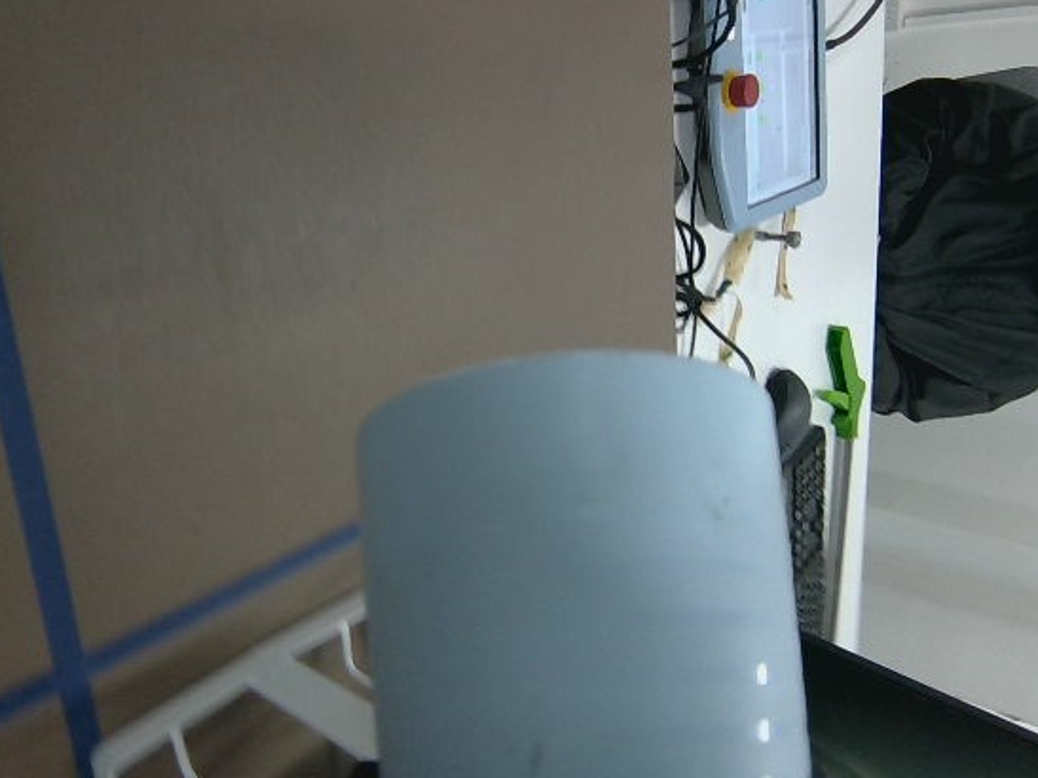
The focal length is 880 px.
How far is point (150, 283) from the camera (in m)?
0.301
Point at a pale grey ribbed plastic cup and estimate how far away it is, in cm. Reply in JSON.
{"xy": [581, 606], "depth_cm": 10.6}
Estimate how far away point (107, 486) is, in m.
0.298
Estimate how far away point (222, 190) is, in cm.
31.8
